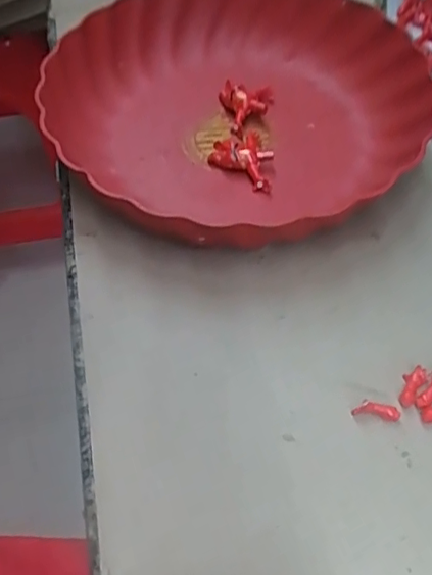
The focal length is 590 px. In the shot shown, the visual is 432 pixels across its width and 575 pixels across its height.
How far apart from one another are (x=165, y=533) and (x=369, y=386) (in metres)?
0.129

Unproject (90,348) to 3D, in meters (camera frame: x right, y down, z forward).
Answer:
(-0.069, 0.033, 0.318)

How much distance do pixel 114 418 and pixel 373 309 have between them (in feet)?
0.510

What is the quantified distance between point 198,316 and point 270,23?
24.6 cm

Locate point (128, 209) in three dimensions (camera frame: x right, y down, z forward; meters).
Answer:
(-0.047, -0.041, 0.314)

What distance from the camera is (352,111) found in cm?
41.6

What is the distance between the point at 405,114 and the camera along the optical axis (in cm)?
38.2

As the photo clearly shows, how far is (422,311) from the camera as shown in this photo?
1.087ft

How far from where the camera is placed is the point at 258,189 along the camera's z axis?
0.377 meters

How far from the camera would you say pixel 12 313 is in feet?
4.290

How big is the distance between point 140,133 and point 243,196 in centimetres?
9.1

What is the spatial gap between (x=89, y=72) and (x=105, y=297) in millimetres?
161

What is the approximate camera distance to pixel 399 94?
39.7cm

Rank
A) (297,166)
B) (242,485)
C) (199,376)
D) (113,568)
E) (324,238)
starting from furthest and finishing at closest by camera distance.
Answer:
(297,166) > (324,238) > (199,376) > (242,485) > (113,568)

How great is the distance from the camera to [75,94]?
386 mm

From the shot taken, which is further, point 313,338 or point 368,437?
point 313,338

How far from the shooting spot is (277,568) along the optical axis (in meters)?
0.250

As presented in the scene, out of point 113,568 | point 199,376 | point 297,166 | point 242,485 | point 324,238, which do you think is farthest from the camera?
point 297,166

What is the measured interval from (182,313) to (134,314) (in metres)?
0.027

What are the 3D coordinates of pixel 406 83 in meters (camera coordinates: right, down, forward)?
(0.124, -0.133, 0.393)

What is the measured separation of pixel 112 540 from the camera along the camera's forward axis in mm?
256

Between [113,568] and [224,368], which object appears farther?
[224,368]

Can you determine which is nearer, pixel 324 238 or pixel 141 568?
pixel 141 568
